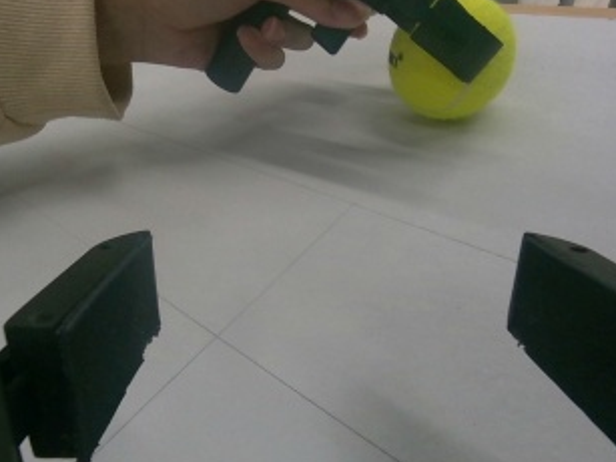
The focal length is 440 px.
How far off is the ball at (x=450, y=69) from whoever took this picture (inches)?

8.3

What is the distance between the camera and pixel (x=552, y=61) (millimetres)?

310

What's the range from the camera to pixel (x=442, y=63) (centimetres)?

21.0

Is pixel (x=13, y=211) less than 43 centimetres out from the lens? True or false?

true

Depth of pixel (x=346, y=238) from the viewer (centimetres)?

19.6

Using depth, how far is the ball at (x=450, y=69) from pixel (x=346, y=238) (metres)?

0.096

